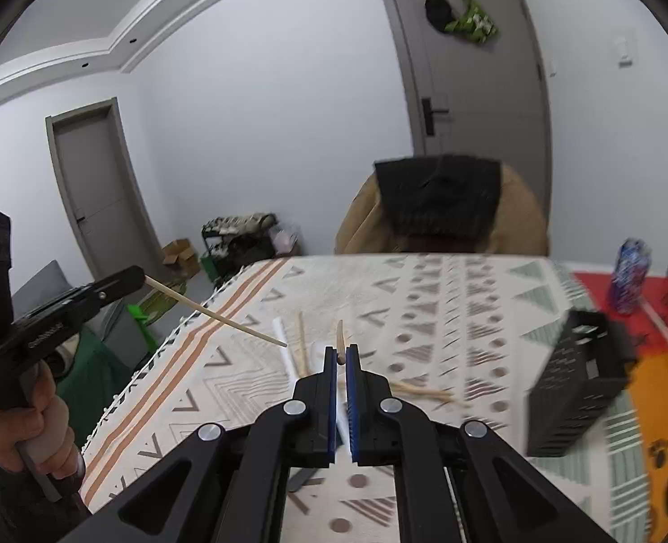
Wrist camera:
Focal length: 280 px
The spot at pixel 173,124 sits 1.82m from the camera.
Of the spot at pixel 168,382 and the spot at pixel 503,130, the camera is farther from the spot at pixel 503,130.
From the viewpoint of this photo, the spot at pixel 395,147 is 1.51m away.
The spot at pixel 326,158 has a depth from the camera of 1.68m.
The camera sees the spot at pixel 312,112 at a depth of 1.53m.
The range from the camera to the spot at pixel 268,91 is 1.51m.
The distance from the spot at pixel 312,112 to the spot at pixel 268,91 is 0.35m.
